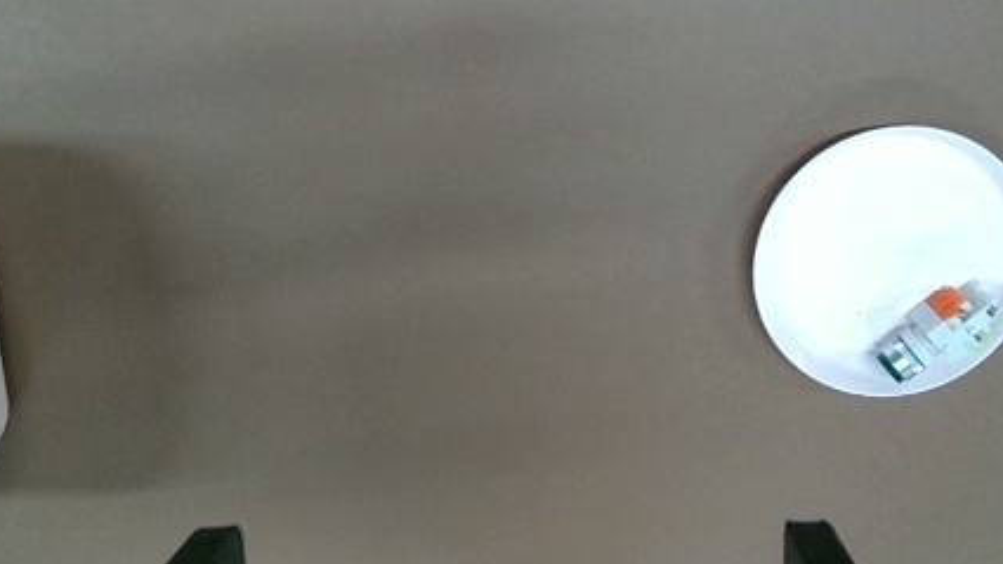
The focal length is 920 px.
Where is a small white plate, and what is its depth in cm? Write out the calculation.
Position in the image: (905, 211)
Edges: (895, 128), (895, 395)
Size in the image = 395 − 128 = 267 px
True size ≈ 17.9 cm
Distance from the camera = focal length × true size / size in the image = 920 × 17.9 / 267 = 61.7 cm
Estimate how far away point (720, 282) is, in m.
0.613
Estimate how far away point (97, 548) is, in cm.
66.5
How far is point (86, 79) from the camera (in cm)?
57.4
